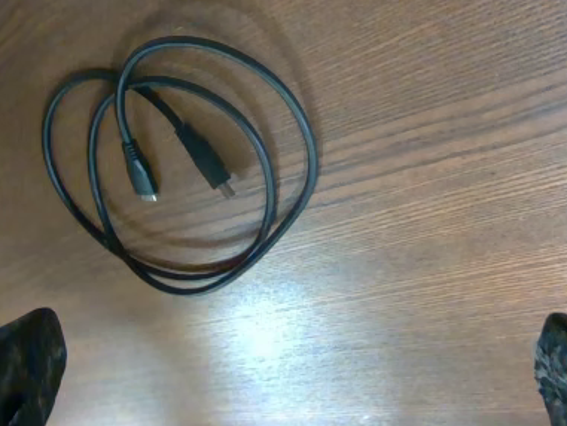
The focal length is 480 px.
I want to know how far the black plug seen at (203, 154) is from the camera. 28.5 cm from the camera.
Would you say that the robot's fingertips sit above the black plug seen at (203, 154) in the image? No.
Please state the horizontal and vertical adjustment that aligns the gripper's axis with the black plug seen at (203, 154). The gripper should go 5.8 cm to the left and 3.9 cm down.
